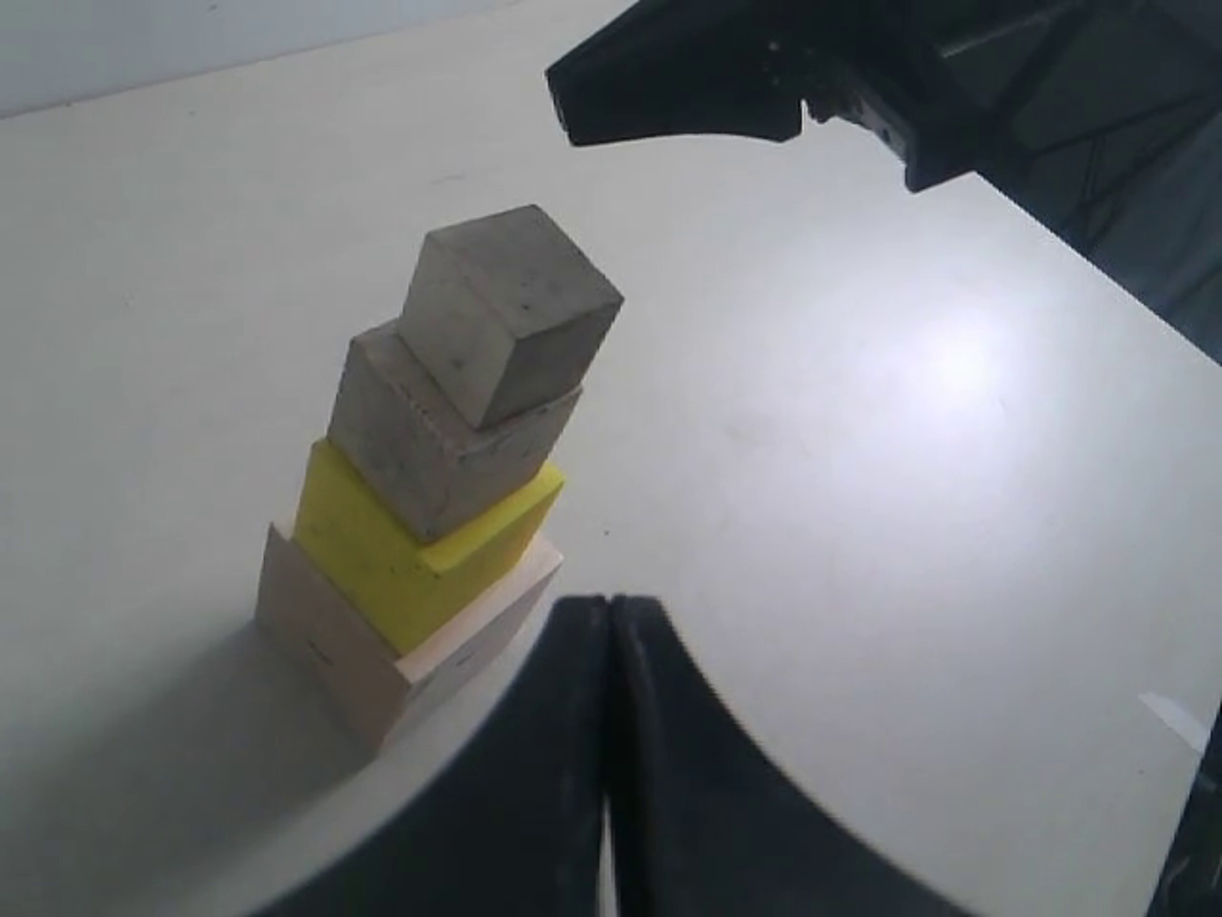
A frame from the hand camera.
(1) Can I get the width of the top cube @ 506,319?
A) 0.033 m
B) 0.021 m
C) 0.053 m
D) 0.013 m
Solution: C
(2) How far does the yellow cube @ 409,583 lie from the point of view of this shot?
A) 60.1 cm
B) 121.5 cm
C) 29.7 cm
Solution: C
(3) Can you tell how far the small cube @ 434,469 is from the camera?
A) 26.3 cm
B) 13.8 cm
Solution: A
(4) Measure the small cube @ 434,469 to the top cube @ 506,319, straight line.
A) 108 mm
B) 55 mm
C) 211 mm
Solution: B
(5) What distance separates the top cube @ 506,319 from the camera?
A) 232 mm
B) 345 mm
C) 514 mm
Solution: A
